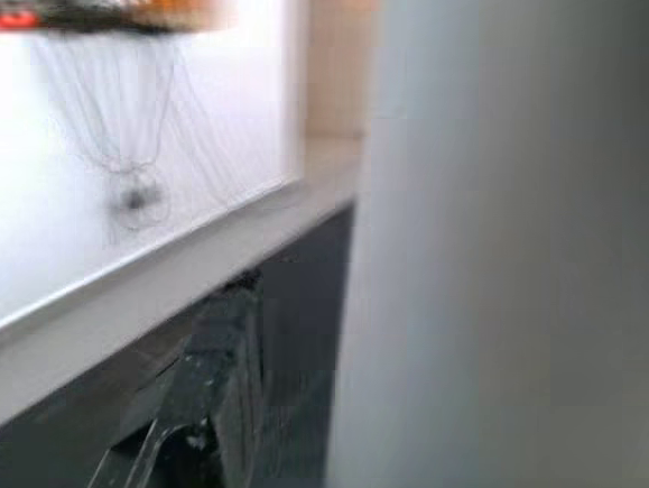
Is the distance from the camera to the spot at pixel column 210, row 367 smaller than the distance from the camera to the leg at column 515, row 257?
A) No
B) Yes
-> A)
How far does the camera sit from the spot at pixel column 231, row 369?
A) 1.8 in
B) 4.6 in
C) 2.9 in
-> C)
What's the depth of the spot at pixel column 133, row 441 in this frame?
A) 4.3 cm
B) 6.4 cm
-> B)
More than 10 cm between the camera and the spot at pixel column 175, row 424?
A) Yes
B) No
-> B)
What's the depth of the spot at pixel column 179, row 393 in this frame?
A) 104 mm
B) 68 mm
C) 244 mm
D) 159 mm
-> B)
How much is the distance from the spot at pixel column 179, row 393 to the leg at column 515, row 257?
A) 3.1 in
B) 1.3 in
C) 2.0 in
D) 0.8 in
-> C)
